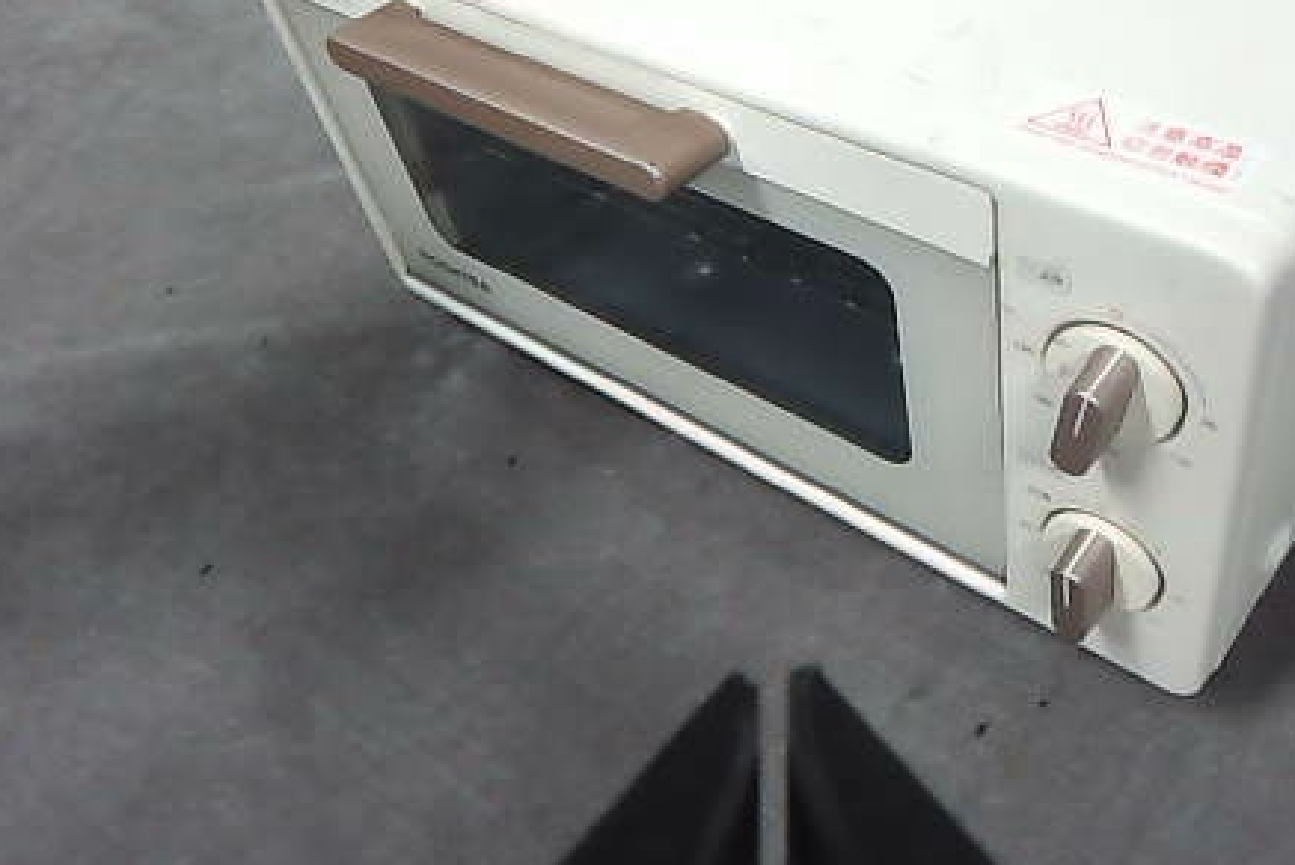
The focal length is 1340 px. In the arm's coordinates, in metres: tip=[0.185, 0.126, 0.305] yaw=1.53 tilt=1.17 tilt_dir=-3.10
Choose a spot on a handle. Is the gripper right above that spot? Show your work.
Handle: at (640, 147)
Where the gripper would land: below the picture
Error right in the picture ≈ -0.050 m
Error up in the picture ≈ 0.226 m
Picture right, in the arm's axes = (cos(yaw), sin(yaw)) = (cos(1.53), sin(1.53)) = (0.041, 0.999)
Picture up, in the arm's axes = (-sin(yaw), cos(yaw)) = (-0.999, 0.041)
Move = error right × picture right + error up × picture up = -0.050 × (0.041, 0.999) + 0.226 × (-0.999, 0.041) = (-0.228, -0.041) m
Goal = tip + move = (0.185, 0.126) + (-0.228, -0.041) = (-0.043, 0.085) m
Distance to move = √((-0.228)² + (-0.041)²) = 0.232 m
Lined up (within 0.02 m)? 0.232 ≥ 0.02, so no
